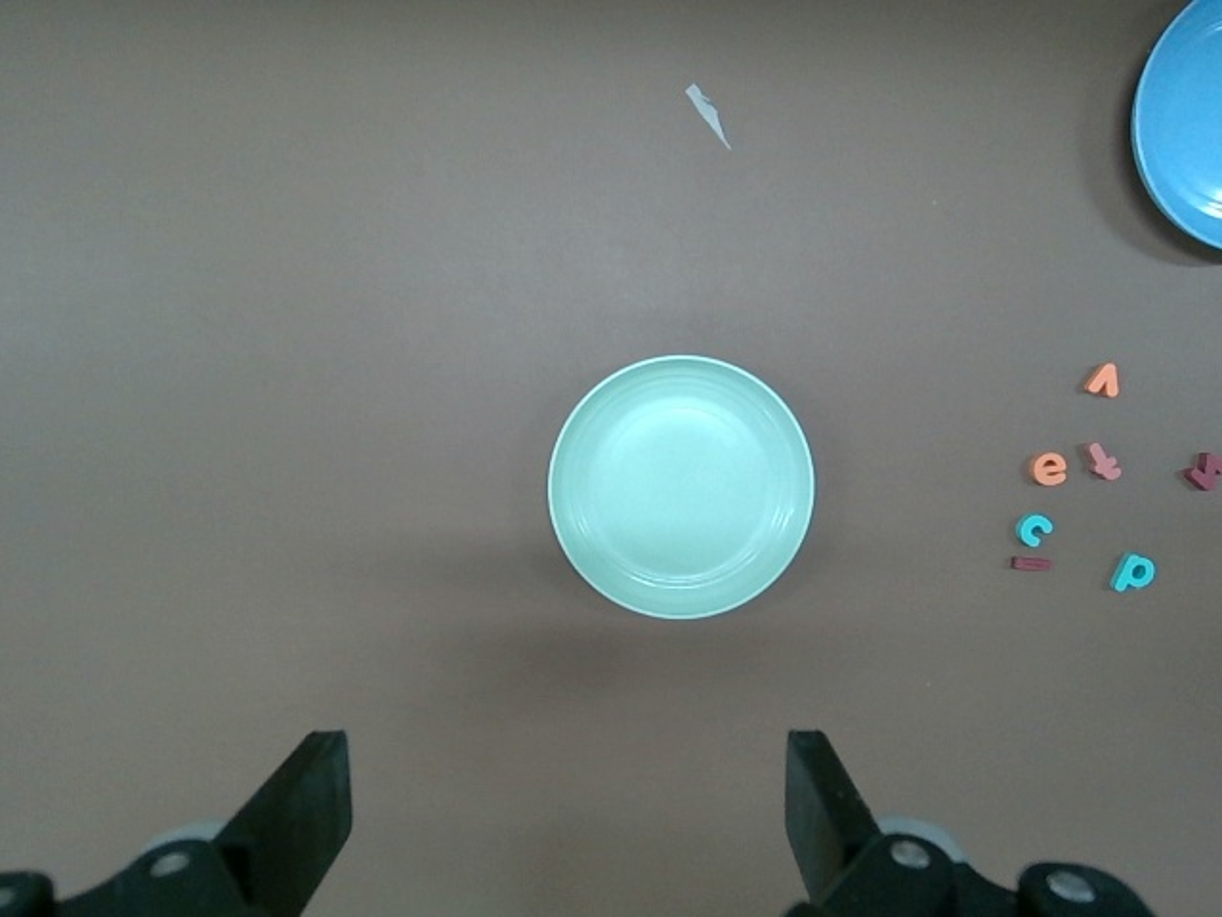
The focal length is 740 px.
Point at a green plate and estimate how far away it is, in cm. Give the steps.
Location: (680, 482)
Opposite edges: (588, 580), (774, 394)
Apparent span = √((774 - 588)² + (580 - 394)²) = 263 px
True span ≈ 19.7 cm
Distance from the camera = focal length × true span / apparent span = 740 × 19.7 / 263 = 55.4 cm
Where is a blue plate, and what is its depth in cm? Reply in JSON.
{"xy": [1177, 106], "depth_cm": 53.7}
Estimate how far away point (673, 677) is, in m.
0.592
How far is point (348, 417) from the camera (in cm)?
57.1
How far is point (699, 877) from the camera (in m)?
0.610
